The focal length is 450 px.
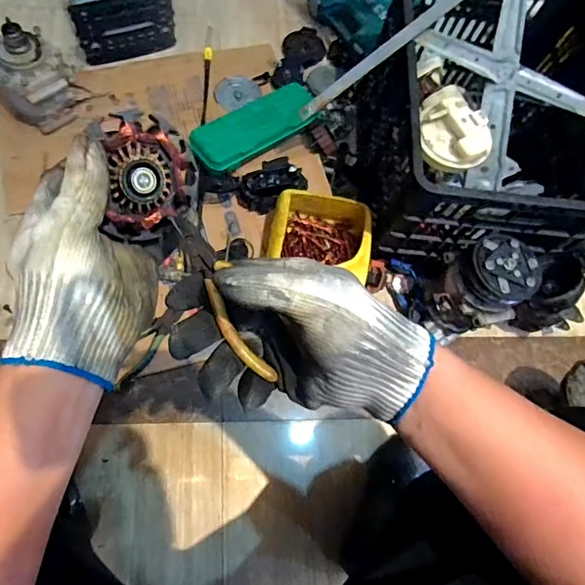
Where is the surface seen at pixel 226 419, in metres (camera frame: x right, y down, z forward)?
(-0.116, 0.222, 0.765)

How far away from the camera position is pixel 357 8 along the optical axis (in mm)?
1090

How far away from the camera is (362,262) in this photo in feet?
2.636

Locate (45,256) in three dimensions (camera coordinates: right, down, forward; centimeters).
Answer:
(-12.9, -1.8, 22.5)

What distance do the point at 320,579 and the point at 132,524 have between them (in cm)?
31.0

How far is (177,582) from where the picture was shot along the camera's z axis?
64.7 centimetres

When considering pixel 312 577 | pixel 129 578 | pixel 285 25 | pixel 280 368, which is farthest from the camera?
pixel 285 25

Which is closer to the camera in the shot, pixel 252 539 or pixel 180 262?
pixel 252 539

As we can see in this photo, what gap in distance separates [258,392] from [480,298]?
0.569 m

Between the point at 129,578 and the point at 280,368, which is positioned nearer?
the point at 280,368

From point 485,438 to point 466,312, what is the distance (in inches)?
21.05

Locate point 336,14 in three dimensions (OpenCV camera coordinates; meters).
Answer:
(0.097, -0.647, 1.104)

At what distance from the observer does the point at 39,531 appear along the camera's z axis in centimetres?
22.6

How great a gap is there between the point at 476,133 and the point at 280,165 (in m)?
0.348

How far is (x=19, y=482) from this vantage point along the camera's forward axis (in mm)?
209

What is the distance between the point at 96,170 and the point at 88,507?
2.040ft

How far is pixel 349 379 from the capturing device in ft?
0.856

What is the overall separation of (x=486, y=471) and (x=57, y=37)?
3.966ft

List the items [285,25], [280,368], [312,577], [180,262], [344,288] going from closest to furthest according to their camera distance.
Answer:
[344,288]
[280,368]
[312,577]
[180,262]
[285,25]

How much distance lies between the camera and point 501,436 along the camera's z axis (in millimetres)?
267

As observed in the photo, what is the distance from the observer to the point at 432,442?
0.909 ft

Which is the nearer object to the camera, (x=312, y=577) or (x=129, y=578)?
(x=129, y=578)

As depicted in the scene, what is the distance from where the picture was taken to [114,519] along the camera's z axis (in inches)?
26.43
